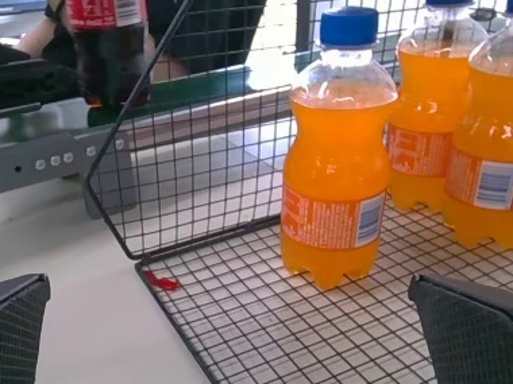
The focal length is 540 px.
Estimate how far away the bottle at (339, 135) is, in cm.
30.9
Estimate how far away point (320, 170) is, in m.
0.298
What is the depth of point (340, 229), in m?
0.310
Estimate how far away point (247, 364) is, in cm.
29.3
